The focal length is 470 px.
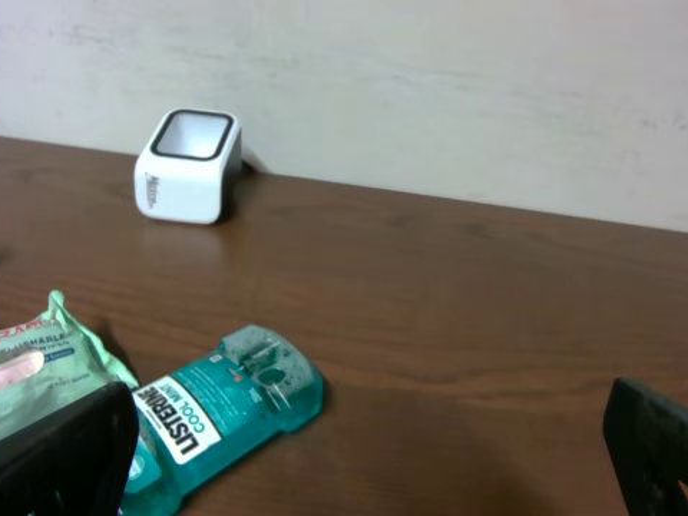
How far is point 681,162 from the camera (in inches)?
21.52

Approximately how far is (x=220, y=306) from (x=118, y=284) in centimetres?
9.0

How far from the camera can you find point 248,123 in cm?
59.4

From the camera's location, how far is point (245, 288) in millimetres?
406

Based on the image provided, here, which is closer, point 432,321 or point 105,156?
point 432,321

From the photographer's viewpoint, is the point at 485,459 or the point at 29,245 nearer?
the point at 485,459

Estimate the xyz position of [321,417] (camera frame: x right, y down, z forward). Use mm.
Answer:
(-14, 101, 297)

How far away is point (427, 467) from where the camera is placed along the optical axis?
0.272m

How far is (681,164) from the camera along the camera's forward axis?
21.56 inches

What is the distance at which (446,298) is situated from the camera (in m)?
0.418

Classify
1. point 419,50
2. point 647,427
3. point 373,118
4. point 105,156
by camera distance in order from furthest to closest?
point 105,156
point 373,118
point 419,50
point 647,427

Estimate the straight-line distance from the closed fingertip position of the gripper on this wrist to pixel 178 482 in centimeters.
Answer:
17.9

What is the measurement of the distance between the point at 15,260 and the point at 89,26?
0.316 meters

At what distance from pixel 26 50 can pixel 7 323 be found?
41.6 centimetres

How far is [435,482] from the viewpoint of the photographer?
264 millimetres

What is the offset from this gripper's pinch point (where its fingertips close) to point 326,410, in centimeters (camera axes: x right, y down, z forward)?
(-1.5, 6.4, 20.7)

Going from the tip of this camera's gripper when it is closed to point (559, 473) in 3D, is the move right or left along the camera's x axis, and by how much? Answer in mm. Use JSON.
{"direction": "right", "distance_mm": 126}

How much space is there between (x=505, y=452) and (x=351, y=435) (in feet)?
0.314

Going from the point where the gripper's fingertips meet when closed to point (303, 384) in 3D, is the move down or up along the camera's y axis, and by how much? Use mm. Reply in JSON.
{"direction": "down", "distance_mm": 42}

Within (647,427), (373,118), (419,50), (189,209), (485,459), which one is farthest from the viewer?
(373,118)

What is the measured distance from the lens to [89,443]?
7.9 cm

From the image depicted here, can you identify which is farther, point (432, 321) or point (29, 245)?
point (29, 245)

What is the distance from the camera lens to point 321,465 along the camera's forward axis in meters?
0.268

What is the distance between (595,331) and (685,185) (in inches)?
12.14

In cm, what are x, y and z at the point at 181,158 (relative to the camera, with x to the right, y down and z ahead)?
(-16.2, -9.9, 47.0)

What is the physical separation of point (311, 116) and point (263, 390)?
397 millimetres

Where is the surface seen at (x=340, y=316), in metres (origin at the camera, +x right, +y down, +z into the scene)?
(-0.002, 0.048, 0.385)
